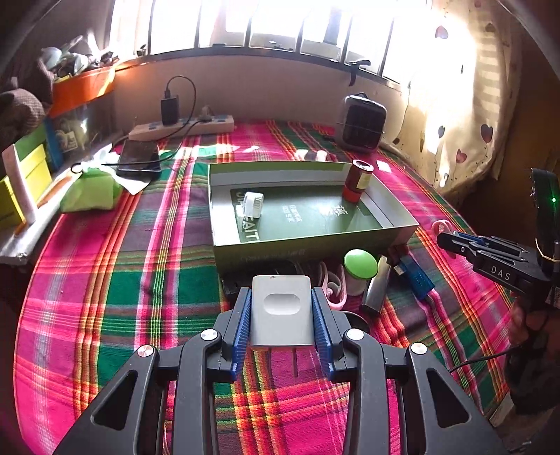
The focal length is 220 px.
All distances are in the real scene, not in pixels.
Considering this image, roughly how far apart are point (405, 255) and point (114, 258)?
0.340 m

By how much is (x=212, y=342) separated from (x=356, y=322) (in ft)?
0.390

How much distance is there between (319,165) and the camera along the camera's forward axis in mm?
306

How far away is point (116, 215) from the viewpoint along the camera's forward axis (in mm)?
221

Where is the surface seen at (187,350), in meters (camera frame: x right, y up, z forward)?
(-0.033, -0.041, 0.065)

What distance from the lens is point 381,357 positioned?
61 millimetres

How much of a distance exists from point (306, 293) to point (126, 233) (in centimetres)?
21.7

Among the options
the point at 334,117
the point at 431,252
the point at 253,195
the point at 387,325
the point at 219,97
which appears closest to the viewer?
the point at 387,325

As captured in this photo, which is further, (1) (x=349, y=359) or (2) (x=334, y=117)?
(2) (x=334, y=117)

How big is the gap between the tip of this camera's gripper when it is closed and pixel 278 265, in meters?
0.052

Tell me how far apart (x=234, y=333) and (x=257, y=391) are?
0.278 feet

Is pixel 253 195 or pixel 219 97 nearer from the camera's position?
pixel 253 195

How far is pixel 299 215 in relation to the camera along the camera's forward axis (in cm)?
26.1

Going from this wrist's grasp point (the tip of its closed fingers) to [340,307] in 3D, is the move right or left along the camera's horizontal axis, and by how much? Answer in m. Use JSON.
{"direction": "right", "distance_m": 0.050}

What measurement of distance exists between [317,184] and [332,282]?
0.598 ft

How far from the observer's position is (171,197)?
0.845 feet

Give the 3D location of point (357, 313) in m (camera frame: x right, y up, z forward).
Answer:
(0.072, -0.069, 0.180)

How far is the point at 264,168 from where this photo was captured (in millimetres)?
286

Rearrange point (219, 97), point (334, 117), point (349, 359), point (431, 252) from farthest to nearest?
point (334, 117) > point (219, 97) > point (431, 252) > point (349, 359)

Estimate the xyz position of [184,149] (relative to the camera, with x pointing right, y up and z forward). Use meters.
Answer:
(-0.184, 0.171, 0.364)

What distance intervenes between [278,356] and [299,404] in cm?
4.1

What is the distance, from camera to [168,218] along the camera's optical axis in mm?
231

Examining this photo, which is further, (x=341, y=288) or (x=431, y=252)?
(x=431, y=252)

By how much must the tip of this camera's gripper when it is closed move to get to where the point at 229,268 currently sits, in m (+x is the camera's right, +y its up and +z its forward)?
(-0.044, 0.007, 0.057)

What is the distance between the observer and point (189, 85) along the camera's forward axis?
443 mm

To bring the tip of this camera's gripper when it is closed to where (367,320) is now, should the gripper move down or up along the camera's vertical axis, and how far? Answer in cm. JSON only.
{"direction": "down", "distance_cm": 4.0}

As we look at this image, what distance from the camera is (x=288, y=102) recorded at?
53.5 centimetres
